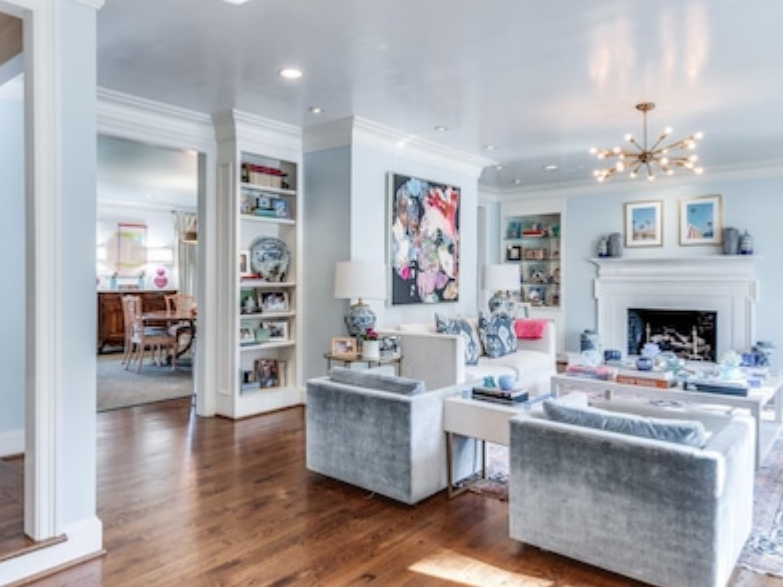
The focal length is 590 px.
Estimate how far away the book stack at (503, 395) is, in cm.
337.1
